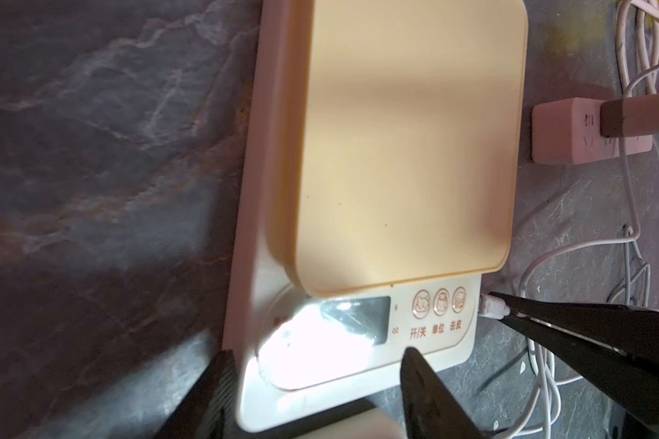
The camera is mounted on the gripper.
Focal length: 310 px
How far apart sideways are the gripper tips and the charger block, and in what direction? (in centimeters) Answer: 17.5 cm to the right, approximately.
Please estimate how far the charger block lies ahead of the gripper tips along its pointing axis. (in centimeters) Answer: I'd say 14.7 cm.
